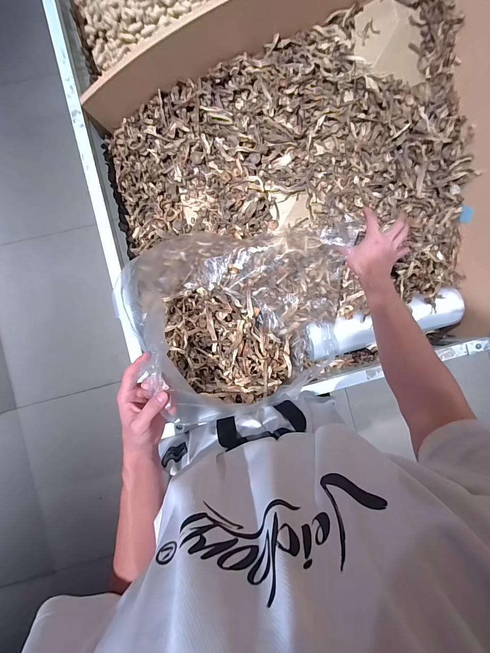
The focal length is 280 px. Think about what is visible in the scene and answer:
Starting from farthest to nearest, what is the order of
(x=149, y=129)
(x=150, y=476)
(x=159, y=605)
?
(x=149, y=129) → (x=150, y=476) → (x=159, y=605)

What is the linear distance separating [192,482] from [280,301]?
400 millimetres

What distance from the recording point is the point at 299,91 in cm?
55.2

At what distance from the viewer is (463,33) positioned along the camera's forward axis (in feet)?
1.737

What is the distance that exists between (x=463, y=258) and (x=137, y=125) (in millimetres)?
813

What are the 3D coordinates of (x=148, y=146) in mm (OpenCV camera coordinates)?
(-224, -417, 652)

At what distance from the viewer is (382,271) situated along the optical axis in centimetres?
51.8

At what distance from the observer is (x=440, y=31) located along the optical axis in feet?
1.731

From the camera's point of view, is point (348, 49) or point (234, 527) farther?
point (348, 49)

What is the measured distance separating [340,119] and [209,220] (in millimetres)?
318

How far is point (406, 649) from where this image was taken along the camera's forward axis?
5.30 inches

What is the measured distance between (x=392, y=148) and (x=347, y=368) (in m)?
0.479

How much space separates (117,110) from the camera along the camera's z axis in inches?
25.34

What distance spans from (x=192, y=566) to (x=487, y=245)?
2.442 feet

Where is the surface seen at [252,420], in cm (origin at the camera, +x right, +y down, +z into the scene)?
(1.3, 15.6, 47.0)

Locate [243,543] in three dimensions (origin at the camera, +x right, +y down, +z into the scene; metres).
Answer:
(-0.001, 0.182, 0.235)

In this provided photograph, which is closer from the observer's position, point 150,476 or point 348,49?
point 150,476

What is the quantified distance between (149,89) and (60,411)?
1.738m

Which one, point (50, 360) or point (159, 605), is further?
point (50, 360)

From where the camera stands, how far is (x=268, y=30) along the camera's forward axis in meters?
0.565

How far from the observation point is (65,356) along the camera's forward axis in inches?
64.04

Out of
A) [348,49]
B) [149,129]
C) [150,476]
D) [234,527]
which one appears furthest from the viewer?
[149,129]

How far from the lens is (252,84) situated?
0.578m
